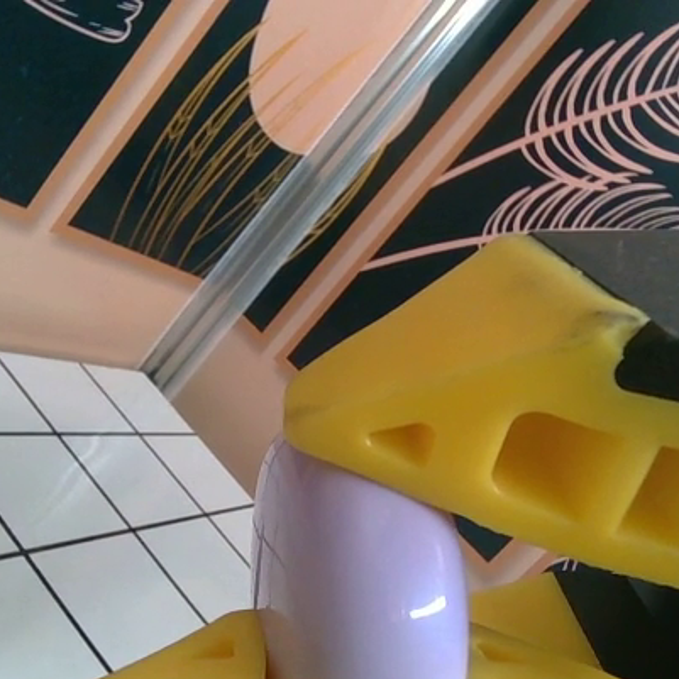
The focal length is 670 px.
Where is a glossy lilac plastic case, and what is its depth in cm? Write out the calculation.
Pixel: (359, 591)
Edges: (262, 626), (468, 618)
Apparent span = √((468 − 262)² + (626 − 618)²) = 206 px
Actual span ≈ 2.3 cm
Distance = focal length × actual span ÷ apparent span = 670 × 2.3 ÷ 206 = 7.5 cm
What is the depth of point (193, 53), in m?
0.517
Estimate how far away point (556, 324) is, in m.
0.063
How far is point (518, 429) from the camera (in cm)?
7.1
